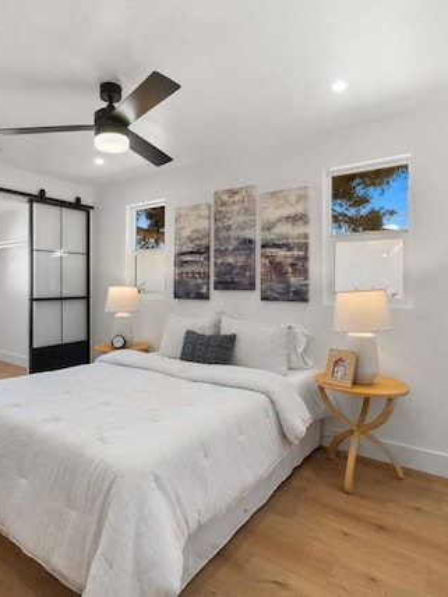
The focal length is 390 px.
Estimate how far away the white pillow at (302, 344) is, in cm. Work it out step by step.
Edge pixels: (299, 325), (300, 369)
Physical span ≈ 37.6 cm
Span in the image = √((300 − 299)² + (369 − 325)²) = 44 px
Distance = focal length × physical span ÷ span in the image = 390 × 37.6 ÷ 44 = 333.3 cm
